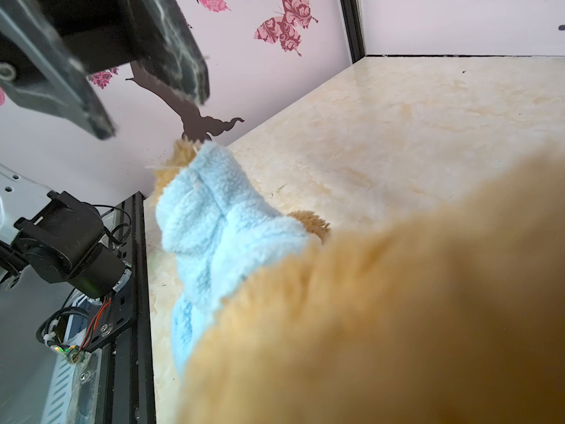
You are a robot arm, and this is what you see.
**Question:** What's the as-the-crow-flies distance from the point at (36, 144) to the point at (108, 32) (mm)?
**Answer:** Looks like 610 millimetres.

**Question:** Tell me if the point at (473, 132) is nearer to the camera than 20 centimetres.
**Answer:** no

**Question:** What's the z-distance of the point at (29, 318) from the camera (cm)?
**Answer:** 45.5 centimetres.

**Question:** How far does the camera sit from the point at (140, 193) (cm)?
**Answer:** Around 67.0 centimetres.

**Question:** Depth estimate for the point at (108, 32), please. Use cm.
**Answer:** Somewhere near 13.2 centimetres.

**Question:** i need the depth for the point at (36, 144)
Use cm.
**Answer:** About 55.6 centimetres from the camera.

